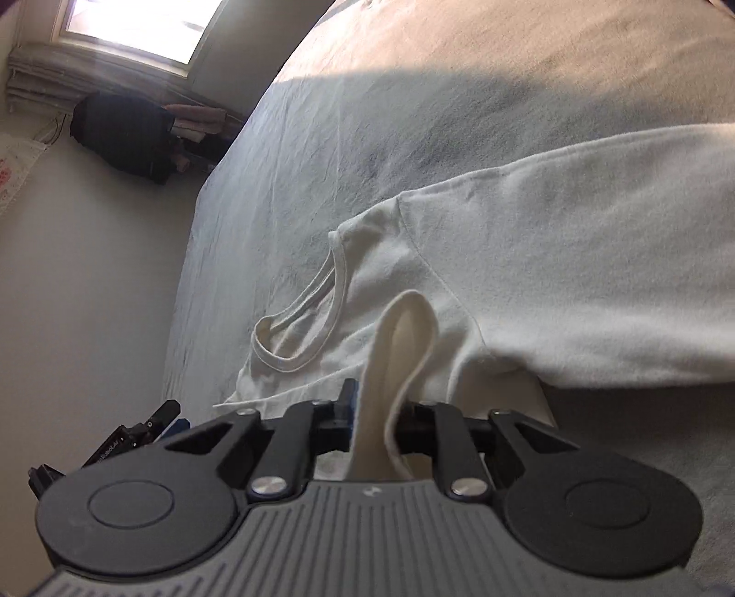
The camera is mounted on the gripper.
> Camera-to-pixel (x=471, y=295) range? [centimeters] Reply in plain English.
From the viewpoint of this photo, pixel (x=471, y=295) is 18.8 cm away.
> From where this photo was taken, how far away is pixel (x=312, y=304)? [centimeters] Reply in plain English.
Seen from the camera, pixel (x=312, y=304) lies at a depth of 32.7 cm.
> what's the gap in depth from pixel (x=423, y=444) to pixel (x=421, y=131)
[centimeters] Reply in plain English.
Relative to pixel (x=423, y=444), pixel (x=421, y=131) is further back by 17.4 cm.
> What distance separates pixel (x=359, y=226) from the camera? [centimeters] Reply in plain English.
The z-distance from the camera to pixel (x=359, y=226) is 27.3 cm.
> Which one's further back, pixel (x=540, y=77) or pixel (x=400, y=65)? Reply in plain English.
Of the pair pixel (x=540, y=77) and pixel (x=400, y=65), the one farther out is pixel (x=400, y=65).
